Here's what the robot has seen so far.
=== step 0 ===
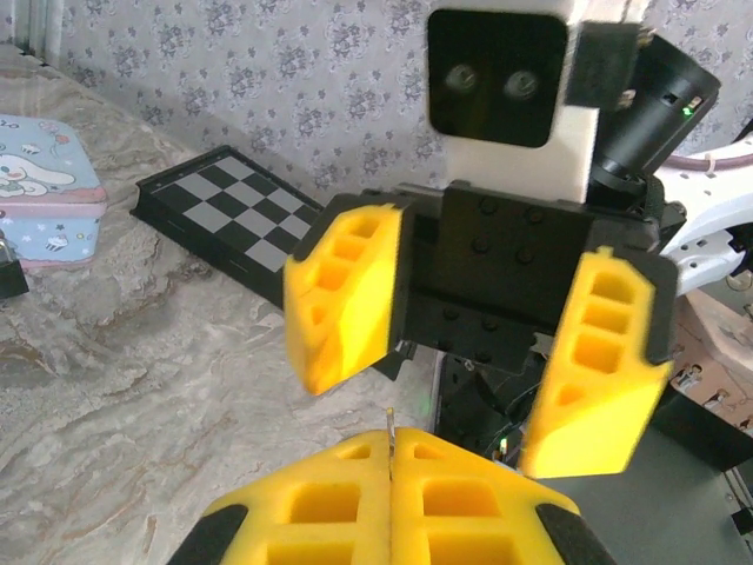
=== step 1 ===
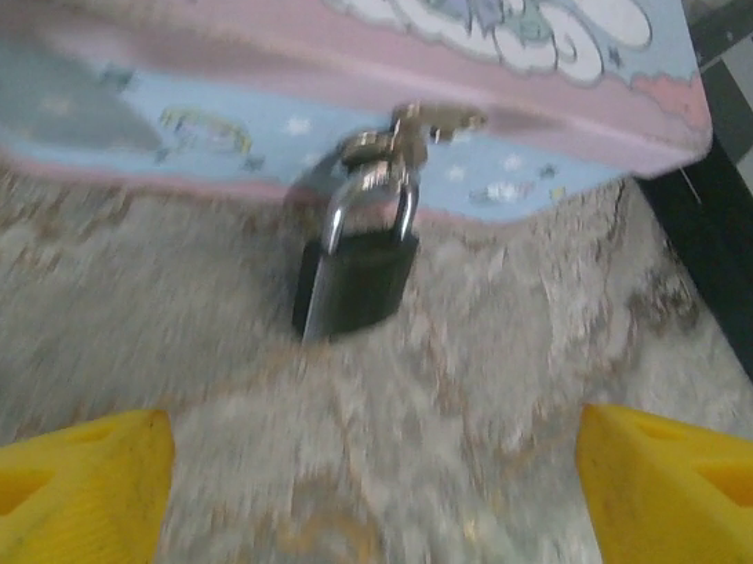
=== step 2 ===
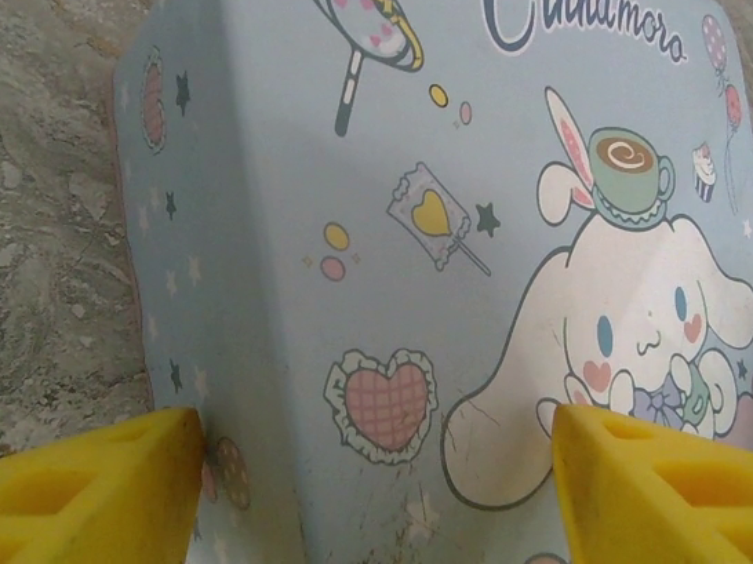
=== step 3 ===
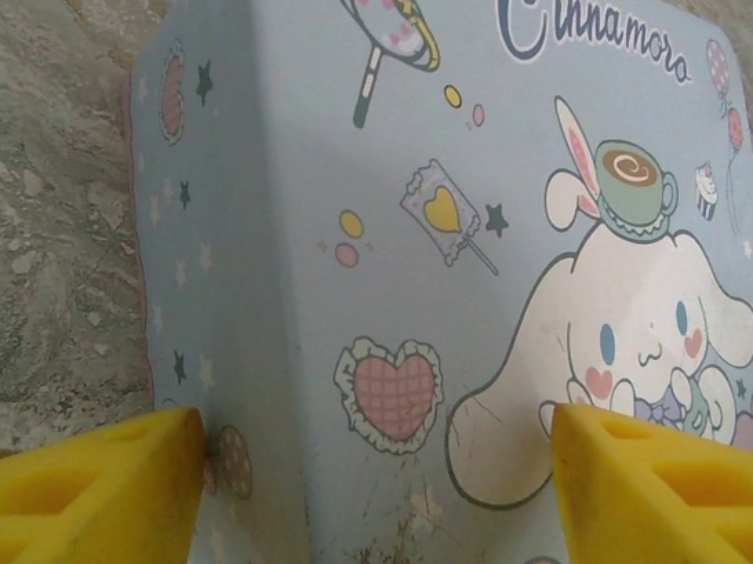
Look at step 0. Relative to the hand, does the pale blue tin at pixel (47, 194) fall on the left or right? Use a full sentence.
To grasp the pale blue tin at pixel (47, 194), the jaws have to slide left.
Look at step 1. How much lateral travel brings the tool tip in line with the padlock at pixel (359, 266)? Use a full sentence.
Compared with the fingertips, the padlock at pixel (359, 266) sits off to the side by 0.3cm left.
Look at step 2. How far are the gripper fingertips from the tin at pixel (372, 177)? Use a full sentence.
From the end effector fingertips to the tin at pixel (372, 177) it is 4.5cm.
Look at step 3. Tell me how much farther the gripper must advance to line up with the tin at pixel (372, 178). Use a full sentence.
Projected onto the approach axis, the distance from the fingertips to the tin at pixel (372, 178) comes to 0.7cm.
